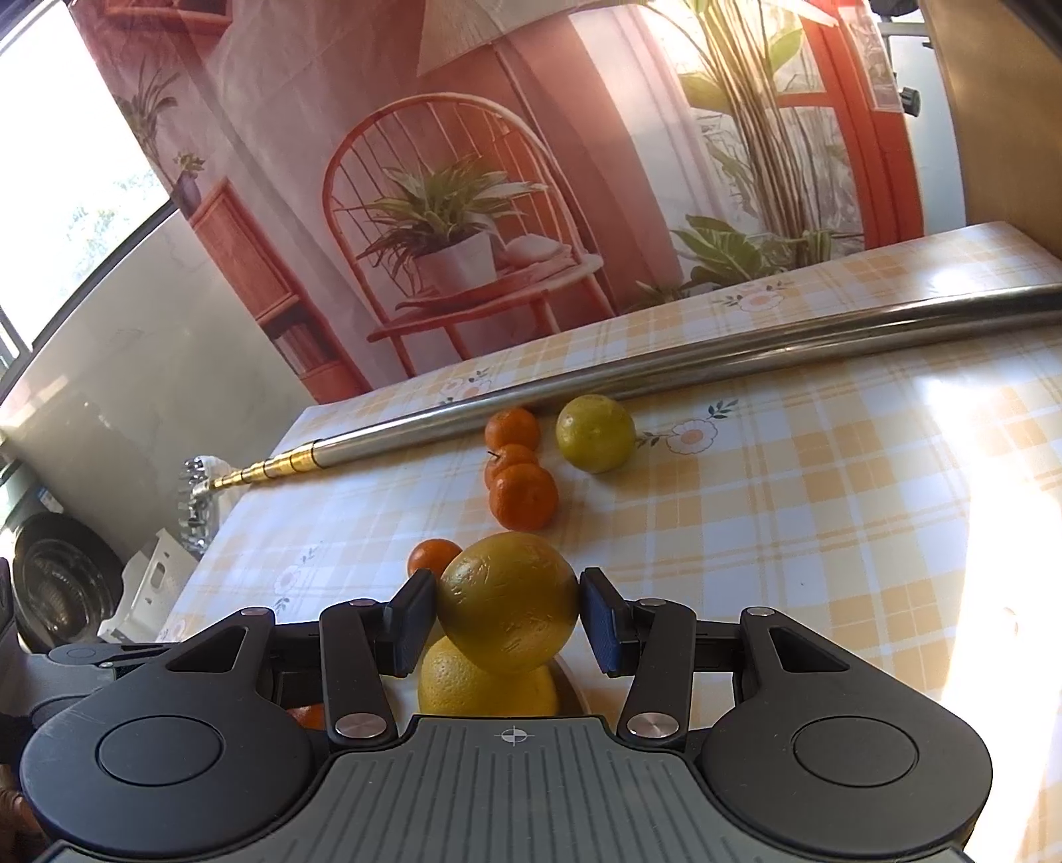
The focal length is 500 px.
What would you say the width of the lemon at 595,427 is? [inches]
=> 1.8 in, roughly.
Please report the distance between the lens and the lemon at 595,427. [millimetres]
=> Around 280 mm.
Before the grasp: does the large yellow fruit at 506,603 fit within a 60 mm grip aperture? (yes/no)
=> yes
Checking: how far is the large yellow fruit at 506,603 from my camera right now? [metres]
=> Looks like 0.128 m.
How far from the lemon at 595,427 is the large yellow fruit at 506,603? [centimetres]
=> 17.0 cm or so.
